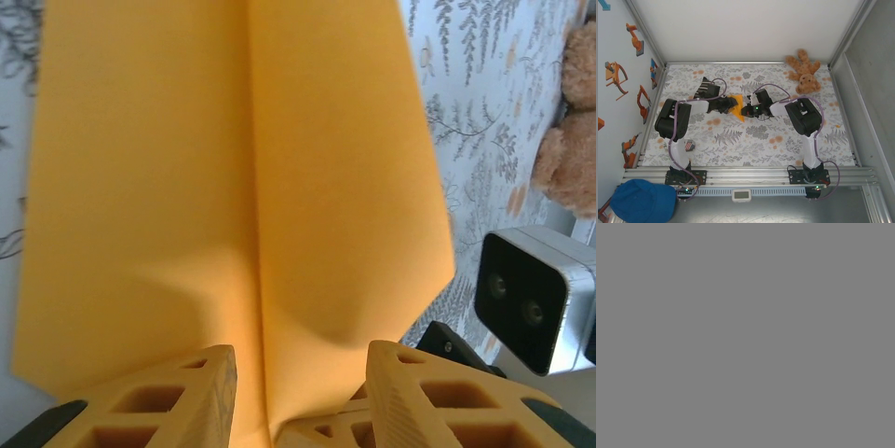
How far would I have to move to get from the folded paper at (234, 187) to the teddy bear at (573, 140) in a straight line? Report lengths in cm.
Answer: 42.6 cm
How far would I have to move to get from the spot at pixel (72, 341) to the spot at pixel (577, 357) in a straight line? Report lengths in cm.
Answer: 14.6 cm
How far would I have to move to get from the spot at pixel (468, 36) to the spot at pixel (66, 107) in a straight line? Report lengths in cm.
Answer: 18.7 cm
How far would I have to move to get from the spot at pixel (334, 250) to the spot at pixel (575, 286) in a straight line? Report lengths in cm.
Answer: 7.6 cm
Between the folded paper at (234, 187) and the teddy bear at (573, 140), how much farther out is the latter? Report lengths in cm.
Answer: 28.4 cm
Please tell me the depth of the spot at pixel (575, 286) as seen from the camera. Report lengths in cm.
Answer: 11.1 cm
